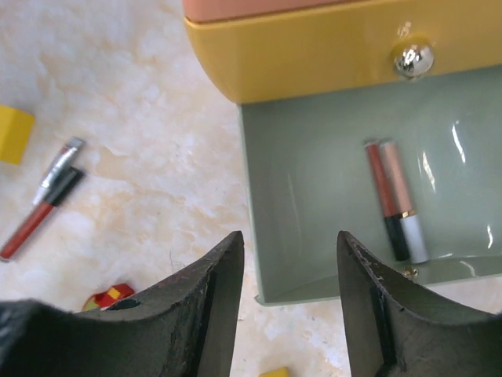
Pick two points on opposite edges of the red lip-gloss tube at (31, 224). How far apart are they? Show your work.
True size ≈ 10.6 cm
Edges: (1, 261), (78, 169)
Size in the image = √((78 − 1)² + (261 − 169)²) = 120 px
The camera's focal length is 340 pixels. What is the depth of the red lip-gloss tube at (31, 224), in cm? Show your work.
Depth = focal length × true size ÷ size in the image = 340 × 10.6 ÷ 120 = 30.0 cm
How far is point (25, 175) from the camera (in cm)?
32.4
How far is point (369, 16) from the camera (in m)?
0.16
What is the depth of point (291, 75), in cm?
19.5
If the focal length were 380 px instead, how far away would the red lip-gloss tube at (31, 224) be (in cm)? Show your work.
Depth = focal length × true size ÷ size in the image = 380 × 10.6 ÷ 120 = 33.6 cm
